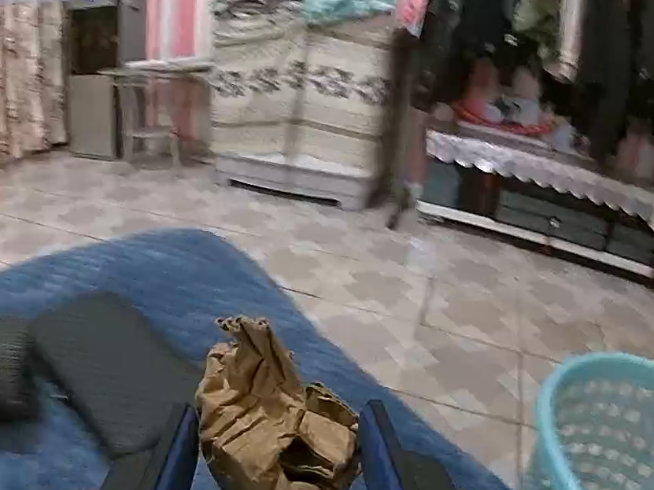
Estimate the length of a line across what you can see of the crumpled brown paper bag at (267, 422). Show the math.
True span ≈ 3.3 cm
Opposite edges: (213, 475), (309, 384)
Apparent span = √((309 - 213)² + (475 - 384)²) = 132 px
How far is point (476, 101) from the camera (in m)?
2.02
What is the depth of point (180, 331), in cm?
34.9
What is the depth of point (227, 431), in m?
0.11
